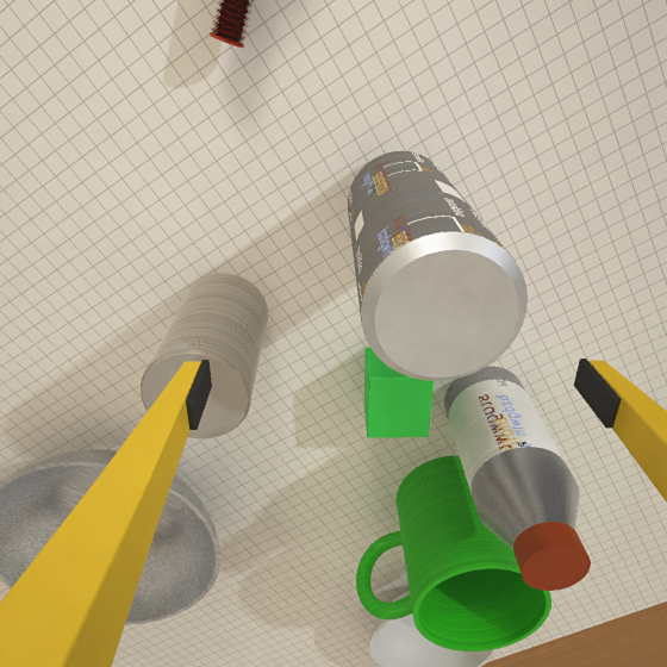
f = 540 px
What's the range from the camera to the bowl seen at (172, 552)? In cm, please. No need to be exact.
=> Roughly 40 centimeters.
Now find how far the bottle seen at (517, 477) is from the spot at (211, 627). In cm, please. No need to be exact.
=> Roughly 33 centimeters.
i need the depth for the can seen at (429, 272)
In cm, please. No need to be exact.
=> Roughly 16 centimeters.
